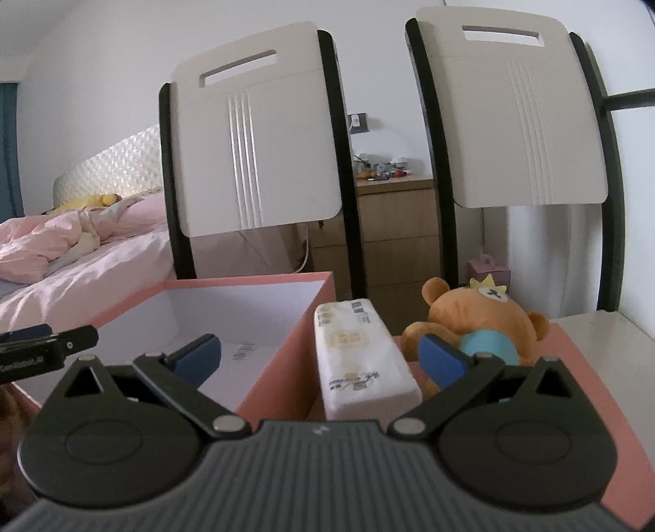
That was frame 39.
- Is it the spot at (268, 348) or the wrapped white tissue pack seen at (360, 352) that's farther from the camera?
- the spot at (268, 348)
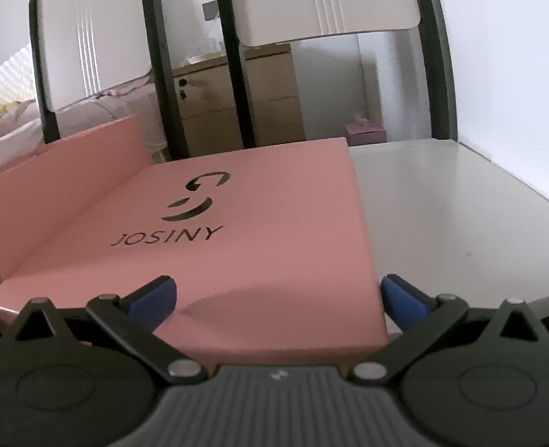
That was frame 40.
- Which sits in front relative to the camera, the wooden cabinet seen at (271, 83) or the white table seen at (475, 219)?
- the white table
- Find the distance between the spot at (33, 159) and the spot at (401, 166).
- 0.423 m
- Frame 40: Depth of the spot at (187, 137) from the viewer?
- 0.976 m
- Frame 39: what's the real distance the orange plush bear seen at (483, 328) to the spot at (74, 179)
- 2.261 m
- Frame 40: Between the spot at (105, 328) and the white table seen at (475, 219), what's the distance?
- 0.270 m
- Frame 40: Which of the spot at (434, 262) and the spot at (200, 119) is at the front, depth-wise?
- the spot at (434, 262)
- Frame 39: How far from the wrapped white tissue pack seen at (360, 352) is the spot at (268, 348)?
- 0.278 m
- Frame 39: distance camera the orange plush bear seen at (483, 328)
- 0.228 m
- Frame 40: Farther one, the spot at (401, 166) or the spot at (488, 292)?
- the spot at (401, 166)
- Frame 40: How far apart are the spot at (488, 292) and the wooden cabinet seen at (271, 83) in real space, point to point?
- 0.883 m
